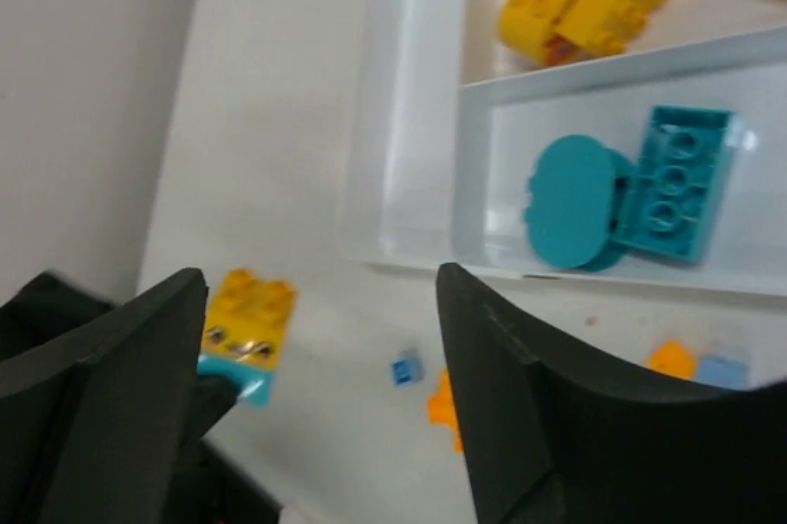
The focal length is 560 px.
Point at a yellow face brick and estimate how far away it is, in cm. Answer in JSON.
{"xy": [250, 309], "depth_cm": 21.2}
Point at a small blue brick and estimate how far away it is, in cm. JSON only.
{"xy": [723, 372], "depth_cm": 22.2}
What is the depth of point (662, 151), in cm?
24.7
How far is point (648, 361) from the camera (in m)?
0.255
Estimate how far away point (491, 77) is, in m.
0.329
